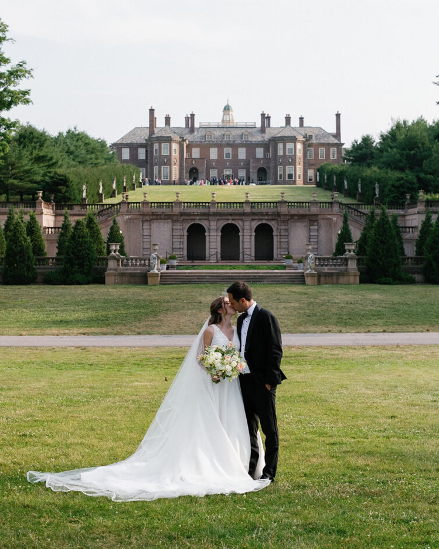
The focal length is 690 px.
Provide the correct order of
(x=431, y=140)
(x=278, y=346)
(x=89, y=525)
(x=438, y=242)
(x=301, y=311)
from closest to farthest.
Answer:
1. (x=89, y=525)
2. (x=278, y=346)
3. (x=301, y=311)
4. (x=438, y=242)
5. (x=431, y=140)

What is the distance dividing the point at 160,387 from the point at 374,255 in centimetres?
2769

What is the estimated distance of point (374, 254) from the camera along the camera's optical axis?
3789 cm

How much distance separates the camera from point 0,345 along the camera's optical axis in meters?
18.2

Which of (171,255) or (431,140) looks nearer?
(171,255)

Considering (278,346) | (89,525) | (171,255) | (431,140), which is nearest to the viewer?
(89,525)

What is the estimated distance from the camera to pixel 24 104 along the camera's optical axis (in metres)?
43.6

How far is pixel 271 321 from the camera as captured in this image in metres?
7.02

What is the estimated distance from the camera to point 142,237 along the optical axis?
185ft

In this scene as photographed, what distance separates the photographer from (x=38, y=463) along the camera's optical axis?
7.49m

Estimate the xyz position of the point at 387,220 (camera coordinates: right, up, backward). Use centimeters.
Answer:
(942, 305, -3871)

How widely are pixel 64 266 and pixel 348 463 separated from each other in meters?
32.0

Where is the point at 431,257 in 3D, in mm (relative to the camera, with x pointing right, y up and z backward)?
(11527, 939, -37393)

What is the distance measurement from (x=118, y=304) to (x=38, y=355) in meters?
11.6

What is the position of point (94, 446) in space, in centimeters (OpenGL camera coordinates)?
(-149, -205, -819)

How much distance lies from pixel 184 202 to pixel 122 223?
17.8 feet

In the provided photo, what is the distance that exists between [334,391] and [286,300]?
1763 cm

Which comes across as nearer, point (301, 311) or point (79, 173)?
point (301, 311)

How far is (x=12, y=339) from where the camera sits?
768 inches

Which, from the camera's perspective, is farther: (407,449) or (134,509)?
(407,449)

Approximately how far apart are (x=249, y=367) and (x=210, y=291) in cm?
2531

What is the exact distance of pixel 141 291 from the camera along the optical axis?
3299cm

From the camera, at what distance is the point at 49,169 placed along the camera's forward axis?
71.2 m
